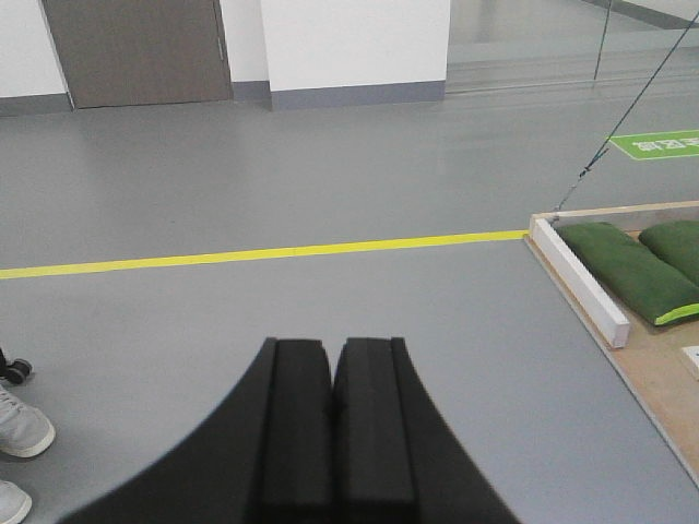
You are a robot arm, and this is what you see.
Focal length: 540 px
Operator: Less than 200 centimetres between the lens and the surface at (511, 80)?
1. Yes
2. No
Robot: 2.
Operator: Which is closer to the camera if you compare the surface at (388, 485) and the surface at (684, 228)?
1. the surface at (684, 228)
2. the surface at (388, 485)
Robot: 2.
Operator: How far into the scene is the surface at (455, 161), counting from the camera?
1. 230 centimetres
2. 162 centimetres
Robot: 1.
Operator: Estimate the distance between the camera and the surface at (284, 241).
1. 129 centimetres
2. 260 centimetres
3. 91 centimetres
4. 183 centimetres
Robot: 4.
Operator: does the surface at (36, 501) sit further than 80 centimetres away from the lens
1. Yes
2. No
Robot: 1.
Operator: Camera-to-surface at (370, 145) range?
1. 249 centimetres
2. 866 centimetres
3. 465 centimetres
4. 134 centimetres
Robot: 1.
Operator: How distant is the surface at (284, 241) from the surface at (36, 501)?
1. 101 centimetres
2. 47 centimetres
Robot: 1.
